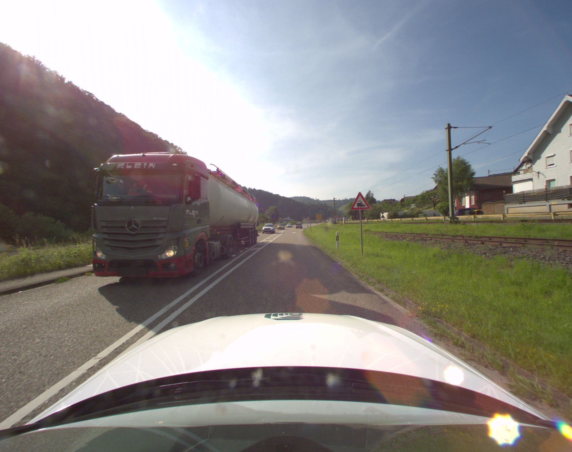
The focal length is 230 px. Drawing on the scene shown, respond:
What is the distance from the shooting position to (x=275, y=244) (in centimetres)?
1782

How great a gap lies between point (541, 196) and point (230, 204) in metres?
32.2

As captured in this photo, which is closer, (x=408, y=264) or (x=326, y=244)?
(x=408, y=264)

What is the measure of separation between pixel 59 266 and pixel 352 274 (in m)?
9.78

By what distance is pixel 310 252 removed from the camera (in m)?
12.4

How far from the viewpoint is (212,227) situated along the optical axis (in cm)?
837

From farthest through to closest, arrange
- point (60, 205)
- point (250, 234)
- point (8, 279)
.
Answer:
point (60, 205) > point (250, 234) > point (8, 279)

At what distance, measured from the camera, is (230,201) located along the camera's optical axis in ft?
35.9

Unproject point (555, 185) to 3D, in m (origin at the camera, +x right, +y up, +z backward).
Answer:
(29.66, 4.44, -26.54)

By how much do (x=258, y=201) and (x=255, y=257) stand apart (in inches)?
465

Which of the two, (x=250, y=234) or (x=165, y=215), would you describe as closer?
(x=165, y=215)

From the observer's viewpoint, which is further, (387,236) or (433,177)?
(433,177)

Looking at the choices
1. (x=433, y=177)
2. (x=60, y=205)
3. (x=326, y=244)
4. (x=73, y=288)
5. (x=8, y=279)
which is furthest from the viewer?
(x=60, y=205)

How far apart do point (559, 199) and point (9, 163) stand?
124 meters

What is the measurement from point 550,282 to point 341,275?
163 inches

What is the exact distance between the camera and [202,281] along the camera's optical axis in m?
6.19

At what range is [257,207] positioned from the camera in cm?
2081

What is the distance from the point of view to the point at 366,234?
677 inches

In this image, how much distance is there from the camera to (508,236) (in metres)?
9.23

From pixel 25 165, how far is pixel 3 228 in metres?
66.6

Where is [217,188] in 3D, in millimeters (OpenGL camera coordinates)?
(-2949, 1601, -9949)

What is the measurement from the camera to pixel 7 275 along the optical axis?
6.36 metres

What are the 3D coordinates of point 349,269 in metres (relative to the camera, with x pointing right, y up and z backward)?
(2.05, -1.38, -7.67)
